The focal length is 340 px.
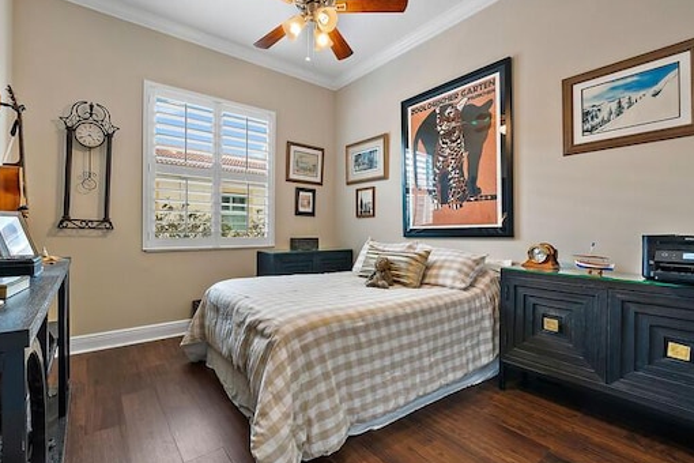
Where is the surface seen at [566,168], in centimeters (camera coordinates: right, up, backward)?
(158, 46, -252)

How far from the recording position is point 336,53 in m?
2.84

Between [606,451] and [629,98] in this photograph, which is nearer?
[606,451]

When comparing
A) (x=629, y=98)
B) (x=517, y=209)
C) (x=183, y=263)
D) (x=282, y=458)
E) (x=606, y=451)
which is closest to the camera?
(x=282, y=458)

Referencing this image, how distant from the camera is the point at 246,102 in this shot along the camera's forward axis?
376cm

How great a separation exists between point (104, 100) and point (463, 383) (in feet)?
12.4

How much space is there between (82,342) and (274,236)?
2.06m

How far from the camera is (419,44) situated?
138 inches

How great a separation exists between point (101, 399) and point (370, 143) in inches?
135

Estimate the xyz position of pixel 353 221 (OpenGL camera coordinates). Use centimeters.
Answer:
(6, 13, -431)

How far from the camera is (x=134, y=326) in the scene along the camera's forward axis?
3062mm

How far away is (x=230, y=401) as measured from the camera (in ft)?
6.87

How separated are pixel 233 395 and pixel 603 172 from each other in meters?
2.81

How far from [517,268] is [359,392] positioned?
54.4 inches

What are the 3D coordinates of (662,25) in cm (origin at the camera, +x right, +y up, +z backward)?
(189, 124, -212)

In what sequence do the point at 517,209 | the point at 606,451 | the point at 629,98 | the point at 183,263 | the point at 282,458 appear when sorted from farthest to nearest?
the point at 183,263, the point at 517,209, the point at 629,98, the point at 606,451, the point at 282,458

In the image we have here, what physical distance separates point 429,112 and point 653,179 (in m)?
1.84

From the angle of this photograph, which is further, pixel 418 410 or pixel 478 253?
pixel 478 253

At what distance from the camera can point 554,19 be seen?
257cm

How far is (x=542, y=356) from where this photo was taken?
7.33 feet

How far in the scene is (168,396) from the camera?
2.13m

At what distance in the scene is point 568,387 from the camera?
7.79ft

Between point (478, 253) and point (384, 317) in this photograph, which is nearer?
point (384, 317)
